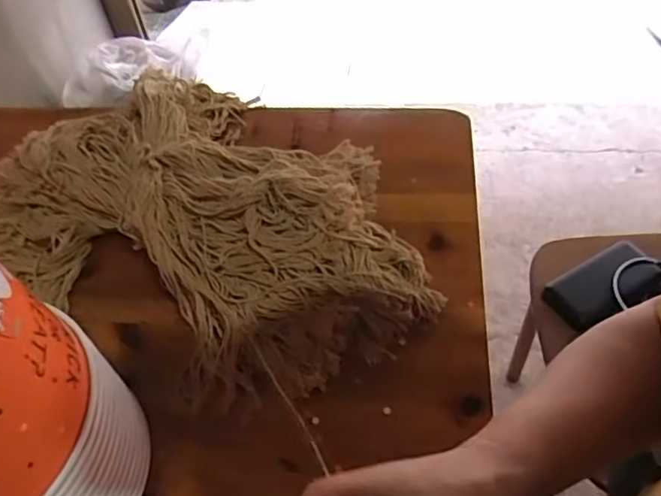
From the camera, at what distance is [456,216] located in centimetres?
51.4

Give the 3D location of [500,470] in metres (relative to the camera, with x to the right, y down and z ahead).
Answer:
(0.075, 0.098, 0.253)

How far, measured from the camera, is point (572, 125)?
159.2 centimetres

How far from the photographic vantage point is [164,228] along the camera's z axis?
0.442 m

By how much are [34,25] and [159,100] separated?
905 mm

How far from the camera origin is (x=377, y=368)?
1.372 ft

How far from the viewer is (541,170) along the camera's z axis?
1453 millimetres

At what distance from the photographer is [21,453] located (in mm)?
266

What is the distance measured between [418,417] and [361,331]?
7.3 centimetres

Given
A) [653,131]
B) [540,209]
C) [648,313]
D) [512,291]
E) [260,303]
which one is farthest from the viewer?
[653,131]

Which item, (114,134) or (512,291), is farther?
(512,291)

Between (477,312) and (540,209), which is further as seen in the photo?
(540,209)

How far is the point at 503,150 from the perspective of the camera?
62.24 inches

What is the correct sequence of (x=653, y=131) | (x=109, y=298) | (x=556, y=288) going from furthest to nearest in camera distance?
(x=653, y=131) > (x=556, y=288) > (x=109, y=298)

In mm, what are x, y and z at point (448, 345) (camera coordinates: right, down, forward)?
(88, 73, 430)

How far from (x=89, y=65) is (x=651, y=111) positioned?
4.926 ft

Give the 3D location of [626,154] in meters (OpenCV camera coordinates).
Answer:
(0.787, -0.249, 1.541)

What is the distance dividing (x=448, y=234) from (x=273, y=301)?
17.0 cm

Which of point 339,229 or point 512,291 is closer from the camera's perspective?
point 339,229

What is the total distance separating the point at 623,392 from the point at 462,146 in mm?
313

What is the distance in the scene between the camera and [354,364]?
42.1cm

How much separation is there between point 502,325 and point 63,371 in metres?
1.073

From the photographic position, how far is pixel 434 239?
1.616 feet
